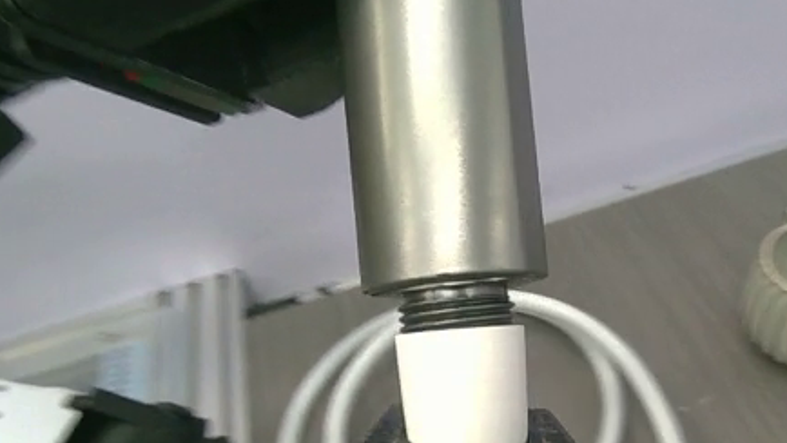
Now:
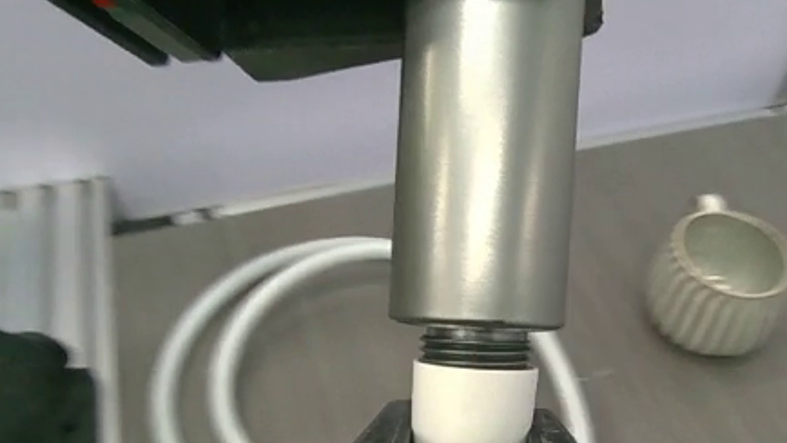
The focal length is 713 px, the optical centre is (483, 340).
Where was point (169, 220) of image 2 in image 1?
[294, 300]
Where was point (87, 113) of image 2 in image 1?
[219, 216]
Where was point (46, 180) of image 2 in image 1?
[192, 278]
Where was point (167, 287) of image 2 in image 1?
[291, 359]
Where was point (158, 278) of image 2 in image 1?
[283, 352]
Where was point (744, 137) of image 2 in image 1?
out of view
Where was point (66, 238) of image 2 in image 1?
[208, 325]
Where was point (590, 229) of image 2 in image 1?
[685, 259]
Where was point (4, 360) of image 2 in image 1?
[141, 427]
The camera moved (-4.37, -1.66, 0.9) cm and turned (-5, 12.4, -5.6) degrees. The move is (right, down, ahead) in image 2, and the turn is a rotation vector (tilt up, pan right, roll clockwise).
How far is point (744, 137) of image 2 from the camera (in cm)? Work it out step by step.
Same point in image 1: out of view, so can't triangulate
Estimated depth ≈ 70.8 cm
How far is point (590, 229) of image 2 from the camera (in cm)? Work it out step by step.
Same point in image 1: (685, 259)
Lens distortion: small
Without the rotation = (685, 259) rotated by (5, -12.4, 5.6) degrees = (537, 212)
Shift in x = 537 − 590 = -53 px
Pixels from centre = 537 − 483 = 54 px
Depth = (focal length × move right − pixels from centre × move ahead) / shift = (713 × (-4.37) − 54 × 0.9) / (-53) = (-3115.81 − 48.6) / (-53) = -3164.41 / (-53) = 59.7 cm
